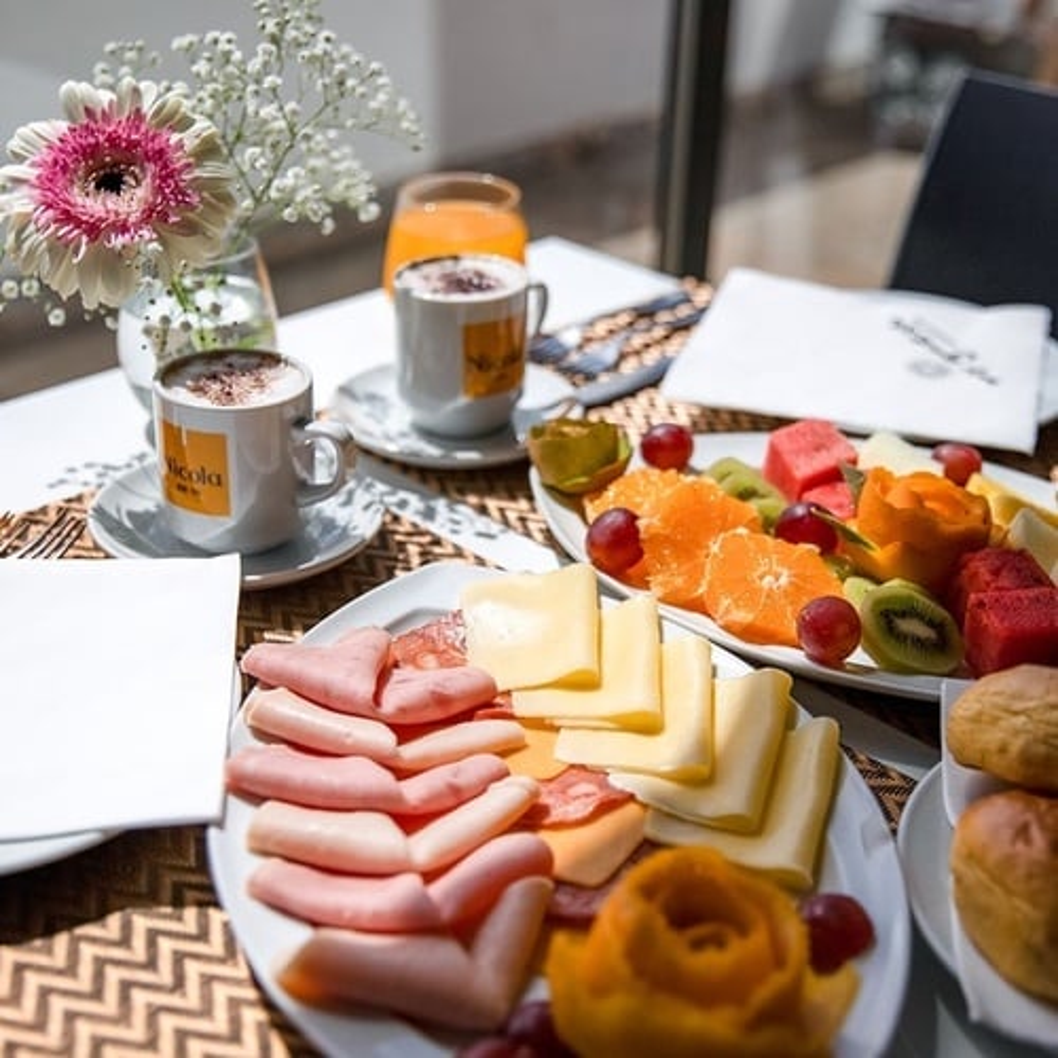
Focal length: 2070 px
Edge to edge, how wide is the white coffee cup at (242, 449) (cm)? 8.8
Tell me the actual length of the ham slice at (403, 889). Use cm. 10.7
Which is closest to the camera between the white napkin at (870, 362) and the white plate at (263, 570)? white plate
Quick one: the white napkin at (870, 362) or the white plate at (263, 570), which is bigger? white napkin
